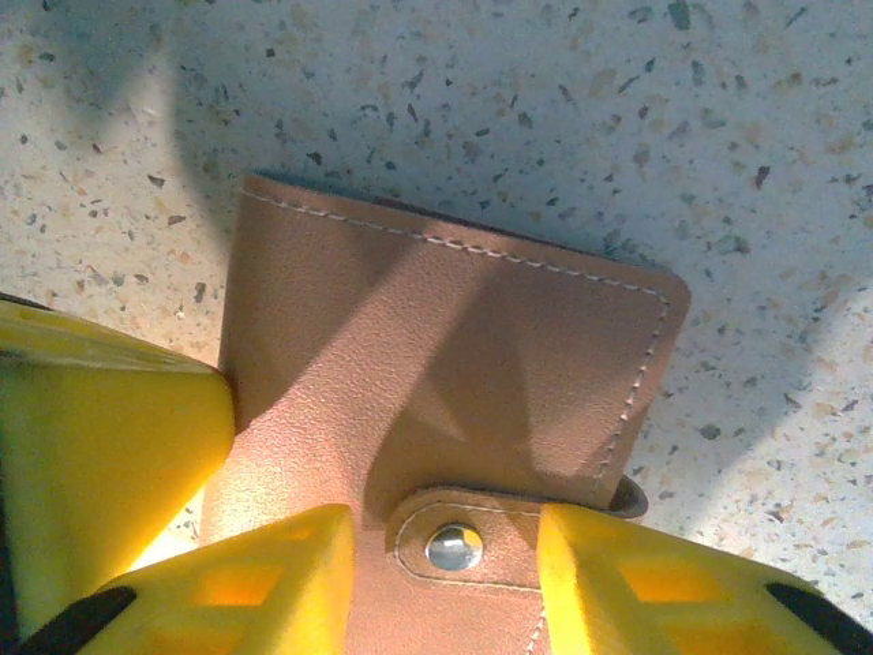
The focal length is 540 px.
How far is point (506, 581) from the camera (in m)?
0.096
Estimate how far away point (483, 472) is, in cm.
9.0
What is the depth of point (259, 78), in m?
0.091
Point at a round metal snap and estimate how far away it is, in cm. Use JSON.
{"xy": [453, 549], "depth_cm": 9.2}
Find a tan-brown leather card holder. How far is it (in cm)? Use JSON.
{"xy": [434, 371], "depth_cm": 8.6}
